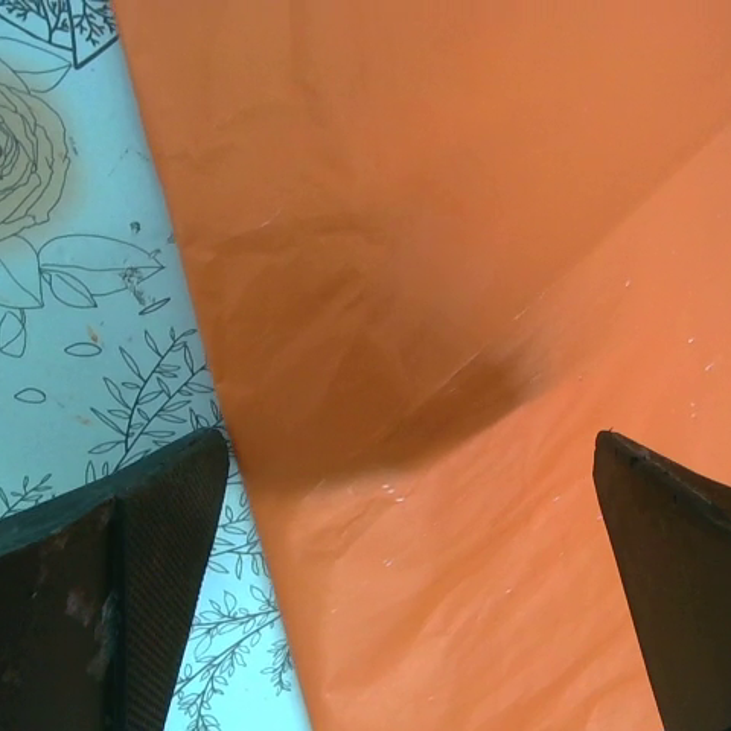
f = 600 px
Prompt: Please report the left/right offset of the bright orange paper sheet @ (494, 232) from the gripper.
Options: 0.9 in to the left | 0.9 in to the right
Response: 0.9 in to the right

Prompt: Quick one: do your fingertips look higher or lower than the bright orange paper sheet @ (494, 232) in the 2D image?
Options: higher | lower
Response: lower

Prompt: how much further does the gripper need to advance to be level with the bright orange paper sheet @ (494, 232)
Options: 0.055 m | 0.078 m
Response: 0.055 m

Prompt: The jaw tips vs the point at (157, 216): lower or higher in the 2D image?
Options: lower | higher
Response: lower

